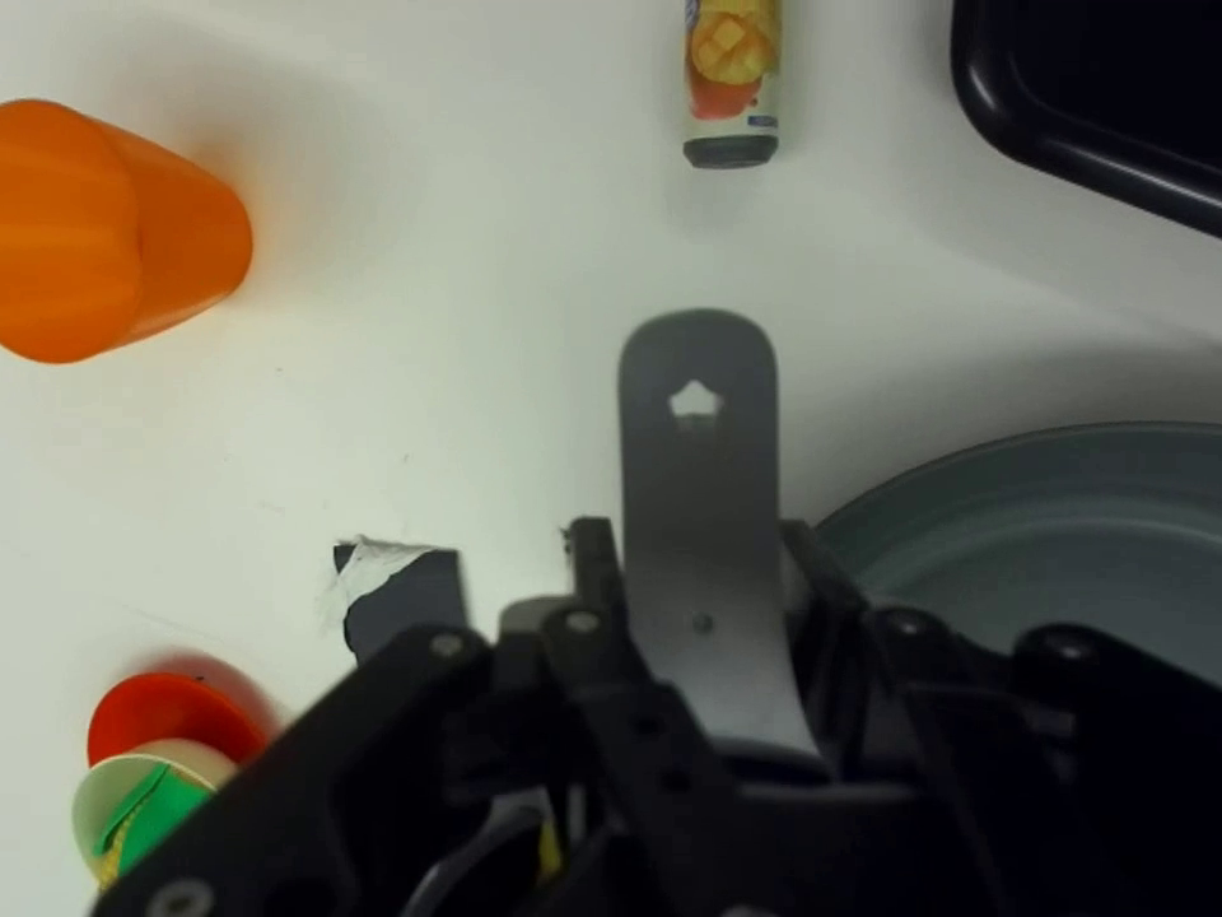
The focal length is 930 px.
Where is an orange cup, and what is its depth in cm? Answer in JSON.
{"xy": [77, 236], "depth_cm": 34.0}
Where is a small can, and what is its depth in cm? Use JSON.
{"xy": [732, 83], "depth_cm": 26.6}
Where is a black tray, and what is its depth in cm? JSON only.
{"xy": [1158, 115], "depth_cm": 24.1}
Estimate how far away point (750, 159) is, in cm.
27.5
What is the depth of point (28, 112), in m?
0.280
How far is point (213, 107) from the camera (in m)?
0.345
